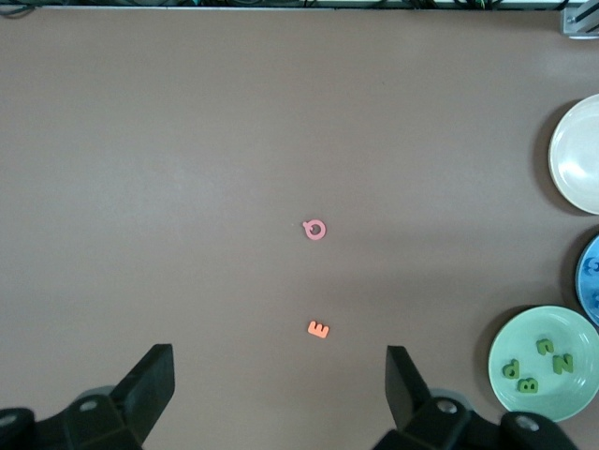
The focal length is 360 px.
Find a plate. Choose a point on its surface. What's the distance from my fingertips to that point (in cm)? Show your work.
Where the fingertips would meet: at (279, 366), depth ≈ 16.4 cm
Plate: at (575, 141), depth ≈ 60.3 cm
Ahead = object depth - fingertip depth = 60.3 - 16.4 = 43.9 cm
Right of the fingertips ≈ 46.8 cm
Down from the fingertips ≈ -20.9 cm
Distance = √(ahead² + right² + down²) = √(43.9² + 46.8² + (-20.9)²) = 67.5 cm
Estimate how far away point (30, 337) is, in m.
0.596
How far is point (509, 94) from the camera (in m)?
0.604
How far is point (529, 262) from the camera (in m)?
0.619
